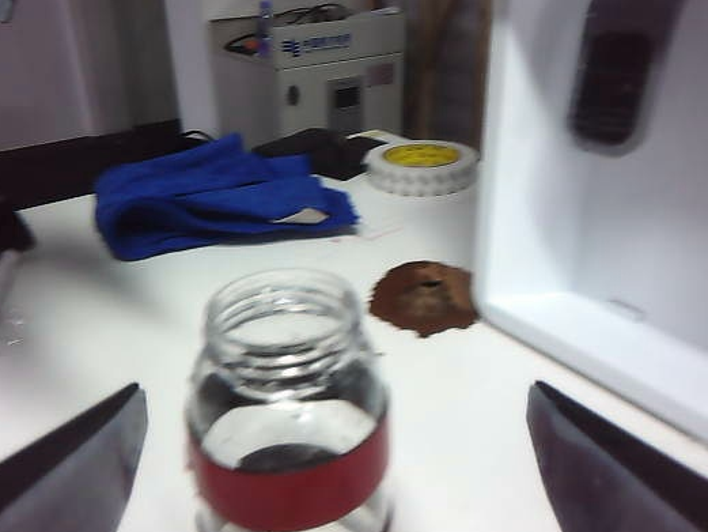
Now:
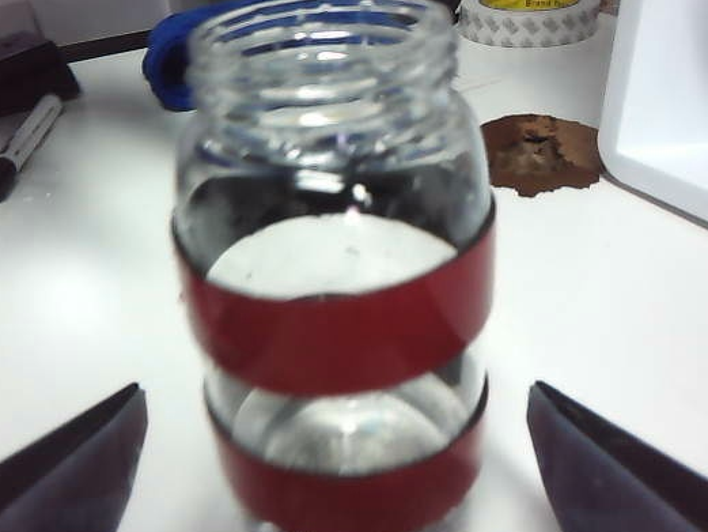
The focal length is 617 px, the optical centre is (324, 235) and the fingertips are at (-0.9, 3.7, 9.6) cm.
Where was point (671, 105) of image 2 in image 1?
[520, 266]
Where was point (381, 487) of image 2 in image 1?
out of view
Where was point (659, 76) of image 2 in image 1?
[508, 247]
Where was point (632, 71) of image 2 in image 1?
[488, 242]
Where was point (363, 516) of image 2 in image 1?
out of view
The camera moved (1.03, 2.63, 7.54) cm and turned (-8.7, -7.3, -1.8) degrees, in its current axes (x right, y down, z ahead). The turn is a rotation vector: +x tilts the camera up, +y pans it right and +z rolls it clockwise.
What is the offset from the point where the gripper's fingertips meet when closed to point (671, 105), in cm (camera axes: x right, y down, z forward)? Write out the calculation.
Match in image 1: (520, 266)
Lens distortion: small
Without the rotation = (520, 266) rotated by (8.7, 7.3, 1.8) degrees = (612, 179)
Shift in y = 179 - 105 = 74 px
Pixels from centre = 179 - 235 = -56 px
Depth = (focal length * move down - pixels from centre * move ahead) / shift = (617 * 2.63 - (-56) * 7.54) / 74 = (1622.71 - (-422.24)) / 74 = 2044.95 / 74 = 27.6 cm
Right of the camera = (x - centre x) * depth / focal length = (671 - 324) * 27.6 / 617 = 15.5 cm
Down from the camera = (y - centre y) * depth / focal length = (105 - 235) * 27.6 / 617 = -5.8 cm
Offset = (right, down, depth) - fingertips = (15.5, -5.8, 27.6) - (-0.9, 3.7, 9.6) = (16.4, -9.5, 18.0) cm
If I closed now, would that point be between the fingertips? no
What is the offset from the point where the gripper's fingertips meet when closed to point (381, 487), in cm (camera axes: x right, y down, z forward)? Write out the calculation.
Match in image 1: out of view, so can't triangulate
Depth by eye ≈ 11.7 cm
Right of the camera = (x - centre x) * depth / focal length = (381 - 324) * 11.7 / 617 = 1.1 cm
Down from the camera = (y - centre y) * depth / focal length = (487 - 235) * 11.7 / 617 = 4.8 cm
Offset = (right, down, depth) - fingertips = (1.1, 4.8, 11.7) - (-0.9, 3.7, 9.6) = (2.0, 1.1, 2.1) cm
If I closed now, would that point be between the fingertips? no
